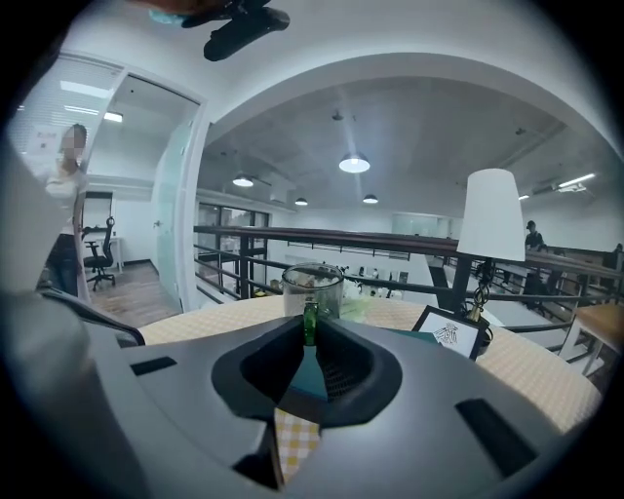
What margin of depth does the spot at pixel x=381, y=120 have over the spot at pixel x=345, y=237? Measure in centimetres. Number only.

133.7

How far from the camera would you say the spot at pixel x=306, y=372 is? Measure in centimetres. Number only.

12.9

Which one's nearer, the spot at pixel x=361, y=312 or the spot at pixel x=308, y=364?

spot at pixel x=308, y=364

